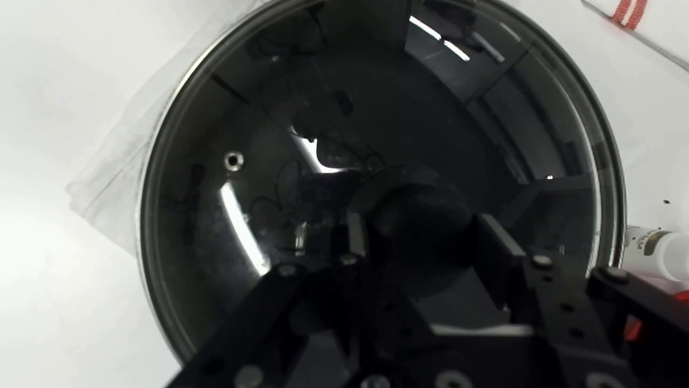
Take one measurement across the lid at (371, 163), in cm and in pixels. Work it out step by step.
Actual span ≈ 24.4 cm
Endpoints: (142, 191), (611, 135)
Span in pixels = √((611 − 142)² + (191 − 135)²) = 472 px
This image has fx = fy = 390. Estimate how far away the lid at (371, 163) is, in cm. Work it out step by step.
Depth = focal length × actual span ÷ span in pixels = 390 × 24.4 ÷ 472 = 20.2 cm
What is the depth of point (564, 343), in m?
0.084
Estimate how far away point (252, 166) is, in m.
0.203
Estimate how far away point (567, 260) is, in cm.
22.3
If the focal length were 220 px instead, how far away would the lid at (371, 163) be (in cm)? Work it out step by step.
Depth = focal length × actual span ÷ span in pixels = 220 × 24.4 ÷ 472 = 11.4 cm
